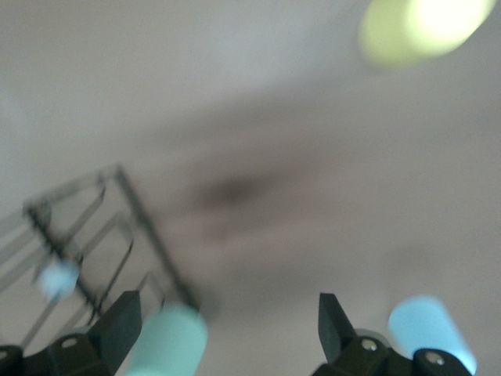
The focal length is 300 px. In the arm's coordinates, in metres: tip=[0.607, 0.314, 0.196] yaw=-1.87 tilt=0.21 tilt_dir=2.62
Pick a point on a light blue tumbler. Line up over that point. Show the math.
Light blue tumbler: at (169, 346)
Going straight down, the gripper lands at: (249, 186)
Gap right in the picture ≈ -0.083 m
Gap up in the picture ≈ -0.149 m
Picture right, in the arm's axes = (cos(yaw), sin(yaw)) = (cos(-1.87), sin(-1.87)) = (-0.295, -0.956)
Picture up, in the arm's axes = (-sin(yaw), cos(yaw)) = (0.956, -0.295)
Move = gap right × picture right + gap up × picture up = -0.083 × (-0.295, -0.956) + (-0.149) × (0.956, -0.295) = (-0.118, 0.123) m
Goal = tip + move = (0.607, 0.314) + (-0.118, 0.123) = (0.489, 0.437) m
Length of the move = √((-0.118)² + 0.123²) = 0.170 m
Lined up already (within 0.02 m)? 0.170 ≥ 0.02, so no
